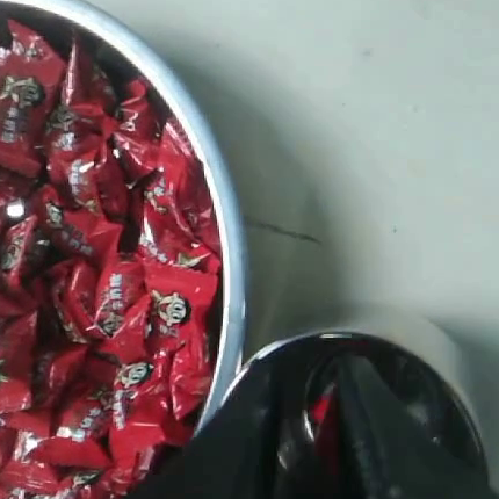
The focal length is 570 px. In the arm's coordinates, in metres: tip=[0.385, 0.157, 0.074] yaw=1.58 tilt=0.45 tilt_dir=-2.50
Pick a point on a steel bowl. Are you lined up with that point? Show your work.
Steel bowl: at (55, 15)
Spot straight below the gripper: (327, 380)
Offset right in the picture ≈ -0.113 m
Offset up in the picture ≈ 0.112 m
Picture right, in the arm's axes = (cos(yaw), sin(yaw)) = (cos(1.58), sin(1.58)) = (-0.009, 1.000)
Picture up, in the arm's axes = (-sin(yaw), cos(yaw)) = (-1.000, -0.009)
Move = offset right × picture right + offset up × picture up = -0.113 × (-0.009, 1.000) + 0.112 × (-1.000, -0.009) = (-0.111, -0.114) m
Target = tip + move = (0.385, 0.157) + (-0.111, -0.114) = (0.274, 0.043) m
Distance to move = √((-0.111)² + (-0.114)²) = 0.159 m
Lined up (within 0.02 m)? 0.159 ≥ 0.02, so no
